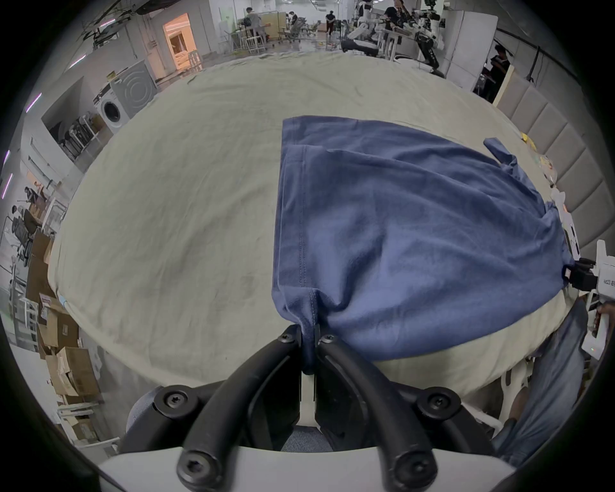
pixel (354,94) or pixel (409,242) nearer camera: pixel (409,242)
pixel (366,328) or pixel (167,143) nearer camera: pixel (366,328)
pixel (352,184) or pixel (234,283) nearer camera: pixel (234,283)
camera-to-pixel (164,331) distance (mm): 117
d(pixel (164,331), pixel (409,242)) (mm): 225
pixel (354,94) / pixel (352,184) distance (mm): 259
